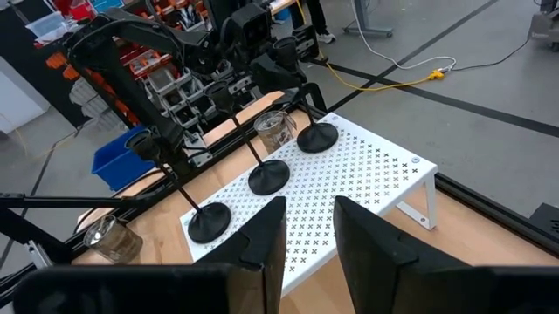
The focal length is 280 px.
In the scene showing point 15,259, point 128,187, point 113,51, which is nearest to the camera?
point 113,51

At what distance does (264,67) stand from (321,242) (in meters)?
0.252

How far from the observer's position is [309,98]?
858mm

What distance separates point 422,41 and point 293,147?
2634 millimetres

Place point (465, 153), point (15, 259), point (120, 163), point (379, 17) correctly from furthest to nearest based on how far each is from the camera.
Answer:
point (379, 17) > point (15, 259) > point (120, 163) > point (465, 153)

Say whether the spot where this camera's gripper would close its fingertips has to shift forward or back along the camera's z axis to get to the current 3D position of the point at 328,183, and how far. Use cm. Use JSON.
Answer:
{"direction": "forward", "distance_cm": 28.7}

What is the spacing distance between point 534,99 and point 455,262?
213.3 cm

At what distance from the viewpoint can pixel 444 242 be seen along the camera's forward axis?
0.416 meters

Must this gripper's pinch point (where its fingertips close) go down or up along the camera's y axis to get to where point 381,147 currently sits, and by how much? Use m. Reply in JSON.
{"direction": "up", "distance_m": 0.035}

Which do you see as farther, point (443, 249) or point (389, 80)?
point (389, 80)

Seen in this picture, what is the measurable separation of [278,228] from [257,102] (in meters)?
0.905

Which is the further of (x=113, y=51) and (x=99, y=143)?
(x=99, y=143)

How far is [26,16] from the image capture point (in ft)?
10.469

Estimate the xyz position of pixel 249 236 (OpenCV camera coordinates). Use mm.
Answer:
(-8, 20, 72)

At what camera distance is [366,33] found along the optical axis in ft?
10.126

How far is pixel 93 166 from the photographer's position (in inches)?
88.90

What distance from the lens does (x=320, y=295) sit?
42.8 cm

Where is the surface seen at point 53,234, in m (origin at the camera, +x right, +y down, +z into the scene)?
(-1.876, 0.619, 2.334)

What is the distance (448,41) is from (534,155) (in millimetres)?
1427

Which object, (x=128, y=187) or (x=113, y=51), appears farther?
(x=128, y=187)

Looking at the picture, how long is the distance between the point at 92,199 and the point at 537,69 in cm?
243.4

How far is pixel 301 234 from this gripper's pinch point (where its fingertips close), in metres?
0.255

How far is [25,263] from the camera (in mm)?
2272

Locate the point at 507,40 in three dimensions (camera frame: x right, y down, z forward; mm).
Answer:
(1685, -884, 2112)

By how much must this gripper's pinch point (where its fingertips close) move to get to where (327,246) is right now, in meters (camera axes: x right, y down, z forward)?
(0.043, 0.081, 0.217)

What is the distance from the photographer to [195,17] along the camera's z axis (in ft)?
6.714

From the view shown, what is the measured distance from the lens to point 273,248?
0.234 ft
